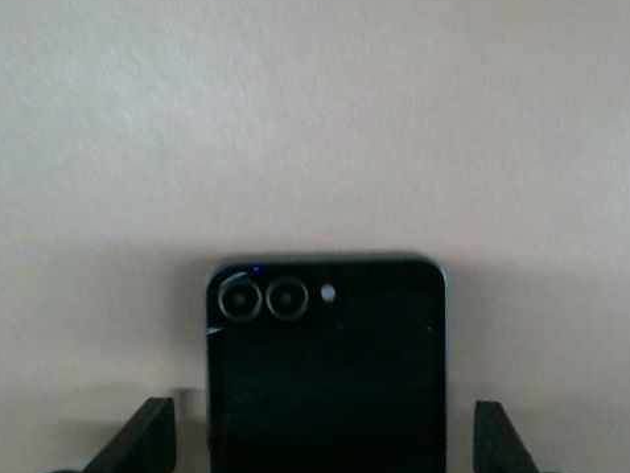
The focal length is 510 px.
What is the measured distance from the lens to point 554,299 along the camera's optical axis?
0.165 meters

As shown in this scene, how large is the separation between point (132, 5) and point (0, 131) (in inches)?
2.02

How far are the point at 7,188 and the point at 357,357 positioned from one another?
0.111 metres

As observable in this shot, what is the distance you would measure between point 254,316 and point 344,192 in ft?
0.150

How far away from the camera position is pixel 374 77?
0.154 meters

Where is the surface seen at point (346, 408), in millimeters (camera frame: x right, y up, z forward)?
(9, -50, 150)

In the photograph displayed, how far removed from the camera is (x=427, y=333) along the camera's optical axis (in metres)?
0.150

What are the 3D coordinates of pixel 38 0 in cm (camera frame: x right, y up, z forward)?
(-7.7, 6.6, 14.7)

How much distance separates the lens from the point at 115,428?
159mm

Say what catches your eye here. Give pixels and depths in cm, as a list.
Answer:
- squarish black phone [326,399]: 14.9 cm

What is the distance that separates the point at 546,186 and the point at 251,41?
10.3 centimetres

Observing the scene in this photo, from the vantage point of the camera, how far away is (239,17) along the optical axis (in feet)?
0.493

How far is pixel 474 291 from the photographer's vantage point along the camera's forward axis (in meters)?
0.162

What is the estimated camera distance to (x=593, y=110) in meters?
0.160

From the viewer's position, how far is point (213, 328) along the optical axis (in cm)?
14.5
